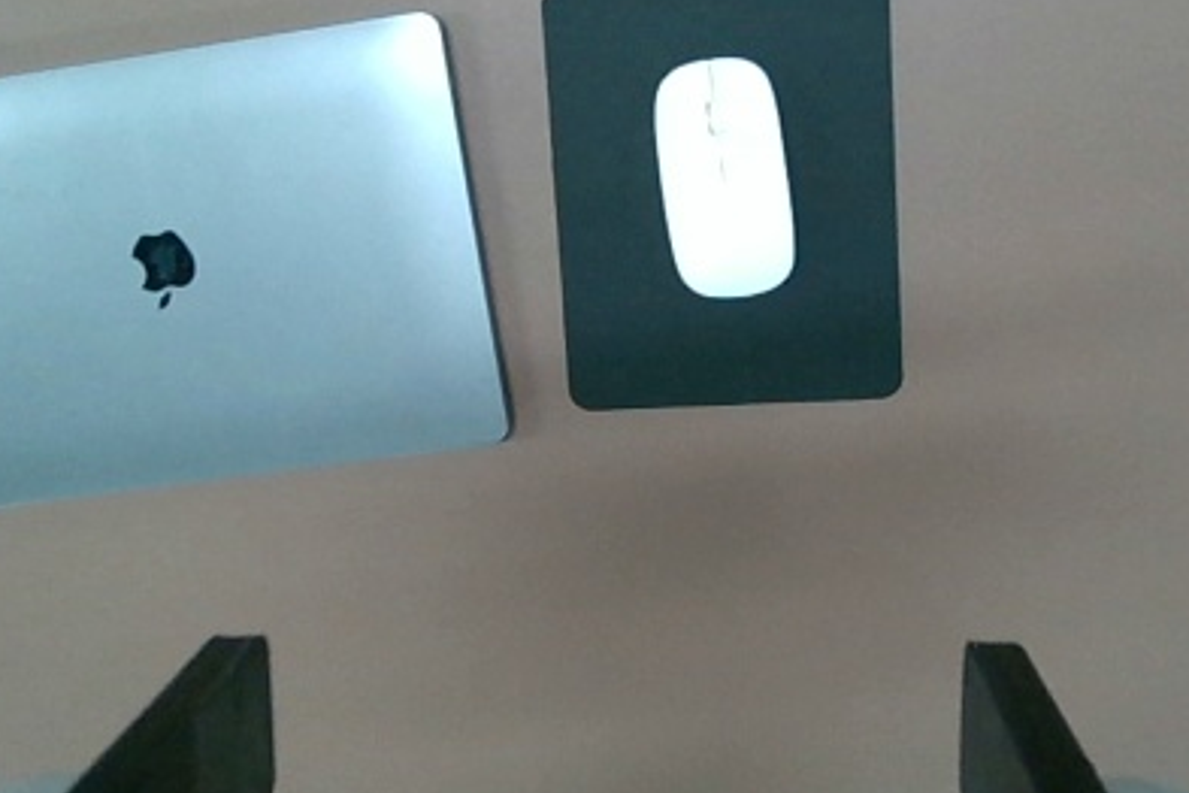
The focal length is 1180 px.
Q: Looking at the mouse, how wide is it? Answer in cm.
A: 6.0 cm
